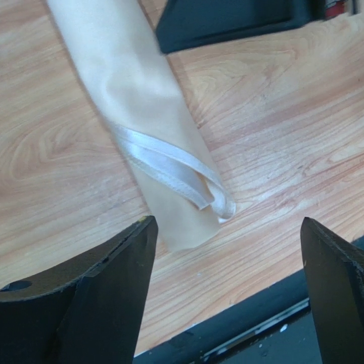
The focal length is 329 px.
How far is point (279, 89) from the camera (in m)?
0.261
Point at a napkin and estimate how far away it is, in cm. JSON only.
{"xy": [138, 99], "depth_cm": 21.0}
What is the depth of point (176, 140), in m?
0.218
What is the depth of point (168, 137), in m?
0.216
